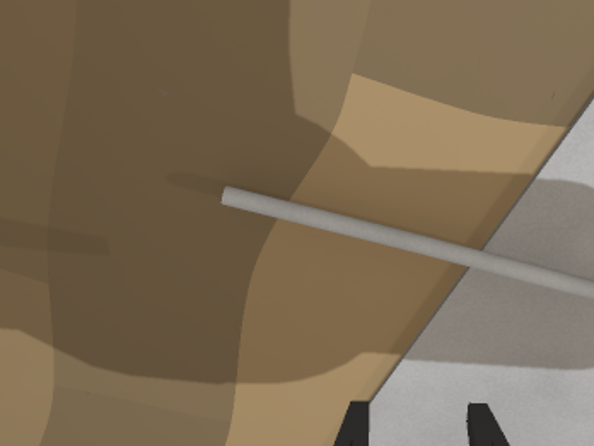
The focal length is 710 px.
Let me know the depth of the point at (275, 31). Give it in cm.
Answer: 15.4
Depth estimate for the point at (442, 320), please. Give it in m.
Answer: 0.185
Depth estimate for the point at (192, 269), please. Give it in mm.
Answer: 192
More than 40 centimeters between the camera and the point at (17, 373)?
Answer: No
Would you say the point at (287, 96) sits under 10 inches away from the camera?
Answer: Yes
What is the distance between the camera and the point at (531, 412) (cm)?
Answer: 19.7
